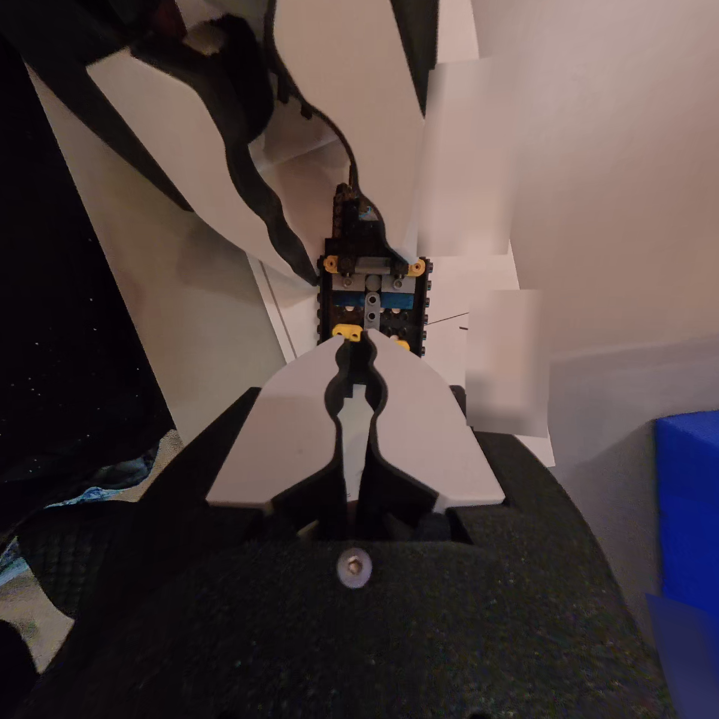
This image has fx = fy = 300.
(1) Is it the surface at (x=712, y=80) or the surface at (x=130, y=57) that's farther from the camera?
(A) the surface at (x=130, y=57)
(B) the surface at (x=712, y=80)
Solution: B
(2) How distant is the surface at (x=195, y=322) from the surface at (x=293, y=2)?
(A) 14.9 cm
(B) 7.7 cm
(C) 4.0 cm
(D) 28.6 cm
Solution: A
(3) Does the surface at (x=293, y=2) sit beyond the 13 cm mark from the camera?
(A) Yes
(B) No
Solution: B
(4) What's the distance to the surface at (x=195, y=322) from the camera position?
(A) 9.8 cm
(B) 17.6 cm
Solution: B
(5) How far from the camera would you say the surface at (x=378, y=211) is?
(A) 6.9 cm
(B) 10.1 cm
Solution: B
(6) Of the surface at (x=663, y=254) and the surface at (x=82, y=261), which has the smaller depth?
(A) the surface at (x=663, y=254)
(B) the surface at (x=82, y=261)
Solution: A
